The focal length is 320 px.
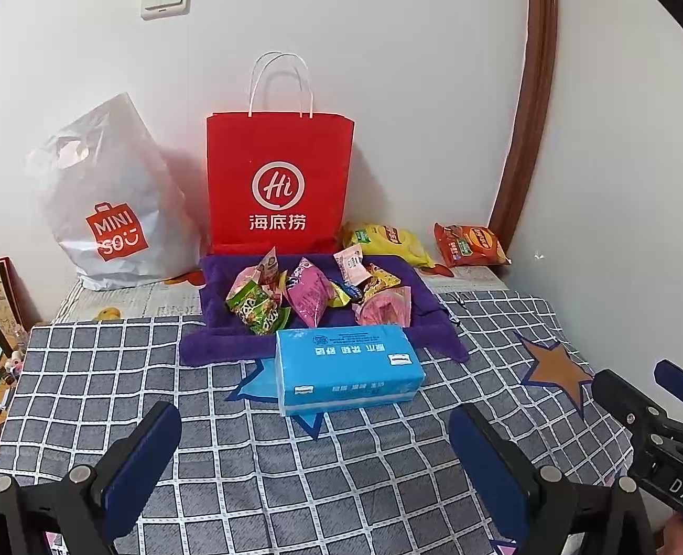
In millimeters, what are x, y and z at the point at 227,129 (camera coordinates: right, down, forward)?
(-165, -229, 430)

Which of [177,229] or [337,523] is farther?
[177,229]

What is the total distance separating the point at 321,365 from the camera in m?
0.323

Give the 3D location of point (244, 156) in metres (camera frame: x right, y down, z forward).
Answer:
(-0.148, -0.193, 0.463)

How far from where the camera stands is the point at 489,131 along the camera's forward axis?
26.42 inches

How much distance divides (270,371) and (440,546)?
281mm

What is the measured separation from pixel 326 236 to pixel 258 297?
21.0 centimetres

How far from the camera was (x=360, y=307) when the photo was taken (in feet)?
1.561

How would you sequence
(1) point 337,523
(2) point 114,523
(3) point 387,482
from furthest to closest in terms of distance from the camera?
(3) point 387,482 > (1) point 337,523 > (2) point 114,523

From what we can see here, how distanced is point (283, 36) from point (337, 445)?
646mm

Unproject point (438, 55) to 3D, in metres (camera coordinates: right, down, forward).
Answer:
(0.214, -0.478, 0.545)

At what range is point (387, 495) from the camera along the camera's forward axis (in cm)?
25.5

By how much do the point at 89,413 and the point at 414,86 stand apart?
778mm

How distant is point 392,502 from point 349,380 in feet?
0.439

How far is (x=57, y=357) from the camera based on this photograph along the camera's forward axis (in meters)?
0.305

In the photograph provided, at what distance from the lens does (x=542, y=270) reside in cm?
68.8

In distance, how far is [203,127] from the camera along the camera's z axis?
1.679ft

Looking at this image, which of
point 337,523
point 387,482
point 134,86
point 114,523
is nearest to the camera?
point 114,523

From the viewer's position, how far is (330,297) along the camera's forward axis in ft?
1.527

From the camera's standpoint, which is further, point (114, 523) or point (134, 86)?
point (134, 86)

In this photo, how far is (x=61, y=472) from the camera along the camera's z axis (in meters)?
0.187

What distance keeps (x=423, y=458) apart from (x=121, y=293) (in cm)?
52.3

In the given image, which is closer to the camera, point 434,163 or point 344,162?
point 344,162
